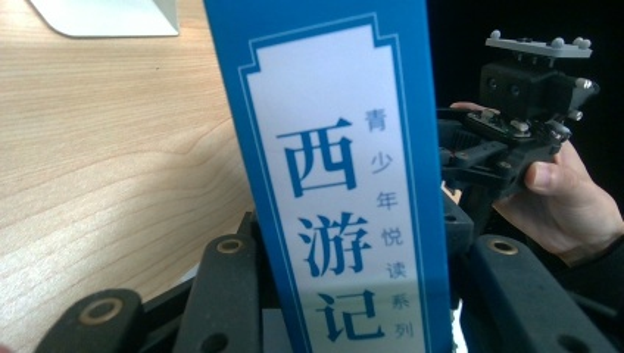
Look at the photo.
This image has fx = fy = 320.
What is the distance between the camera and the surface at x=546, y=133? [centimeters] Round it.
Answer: 20 centimeters
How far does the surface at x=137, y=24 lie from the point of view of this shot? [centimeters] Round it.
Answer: 23 centimeters
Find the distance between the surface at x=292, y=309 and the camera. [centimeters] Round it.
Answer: 7 centimeters
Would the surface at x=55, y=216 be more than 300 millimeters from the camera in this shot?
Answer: no
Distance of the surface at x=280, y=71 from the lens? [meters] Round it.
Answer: 0.05 meters
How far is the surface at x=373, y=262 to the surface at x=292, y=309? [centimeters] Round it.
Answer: 2 centimeters
